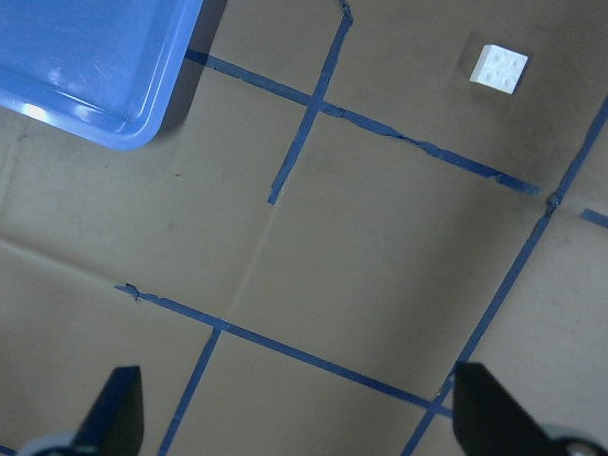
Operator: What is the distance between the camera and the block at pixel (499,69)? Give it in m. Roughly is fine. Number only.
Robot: 0.42
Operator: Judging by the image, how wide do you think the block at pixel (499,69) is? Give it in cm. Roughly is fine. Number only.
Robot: 4
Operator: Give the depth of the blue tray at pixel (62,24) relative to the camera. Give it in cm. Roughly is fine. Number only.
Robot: 45
